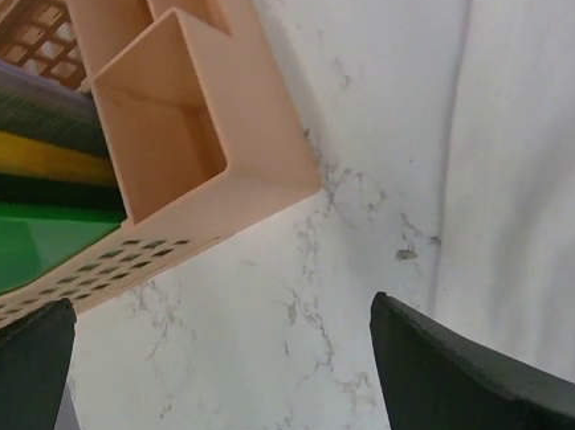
Is the cloth @ column 541, row 278 at a distance of less than 79 millimetres from the tips of the gripper fingers? Answer yes or no.
no
How far must I translate sideways so my jaws align with the peach perforated plastic rack @ column 163, row 66?
31 millimetres left
How far forward of the tool tip is the peach perforated plastic rack @ column 163, row 66, along the tool axis?
164 millimetres
